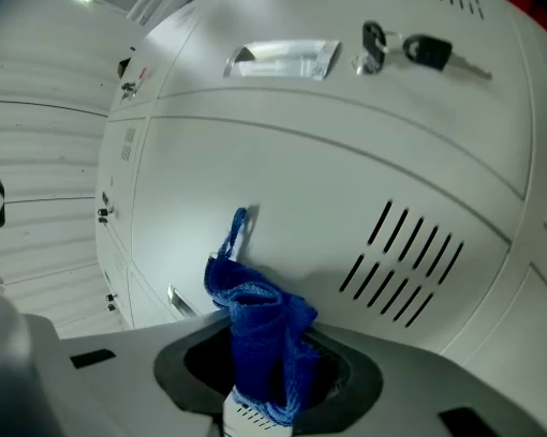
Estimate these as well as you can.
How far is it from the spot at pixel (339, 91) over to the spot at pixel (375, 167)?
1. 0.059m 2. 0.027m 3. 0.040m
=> 1.
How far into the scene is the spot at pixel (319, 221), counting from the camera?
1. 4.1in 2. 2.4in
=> 1.
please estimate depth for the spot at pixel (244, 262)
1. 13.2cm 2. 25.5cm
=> 1.
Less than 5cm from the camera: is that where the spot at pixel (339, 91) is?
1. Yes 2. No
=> 2.
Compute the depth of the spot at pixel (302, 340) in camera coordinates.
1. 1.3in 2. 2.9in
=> 2.
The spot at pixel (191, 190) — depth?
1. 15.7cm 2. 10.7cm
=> 1.
